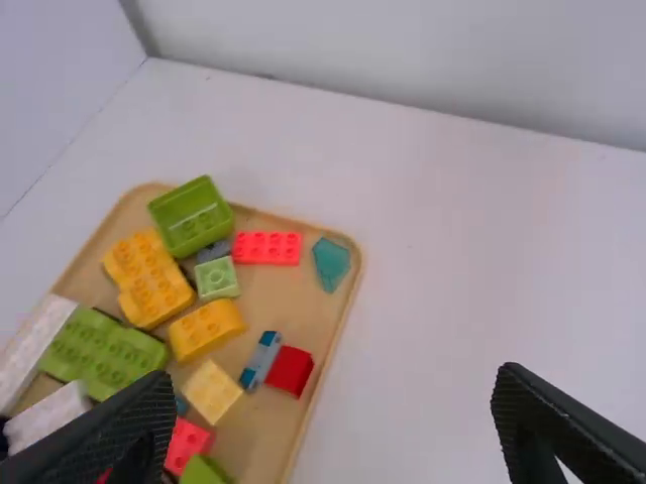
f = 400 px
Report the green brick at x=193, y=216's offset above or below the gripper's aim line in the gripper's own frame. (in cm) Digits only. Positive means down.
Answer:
+7.1
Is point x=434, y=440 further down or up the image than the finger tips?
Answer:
down
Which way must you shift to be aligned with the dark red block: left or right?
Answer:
left
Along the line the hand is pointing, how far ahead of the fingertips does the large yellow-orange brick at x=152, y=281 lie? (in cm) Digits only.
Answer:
22.9
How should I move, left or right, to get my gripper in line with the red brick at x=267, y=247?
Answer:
left
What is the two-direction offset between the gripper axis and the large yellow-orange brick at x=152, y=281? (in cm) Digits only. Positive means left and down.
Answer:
[+15.9, +11.0]
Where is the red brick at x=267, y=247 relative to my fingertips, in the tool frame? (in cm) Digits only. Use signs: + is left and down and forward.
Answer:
[+6.1, +9.3, +26.4]
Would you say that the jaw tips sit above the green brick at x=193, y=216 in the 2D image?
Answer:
no
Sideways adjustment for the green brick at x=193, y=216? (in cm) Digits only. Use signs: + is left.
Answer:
+13.6
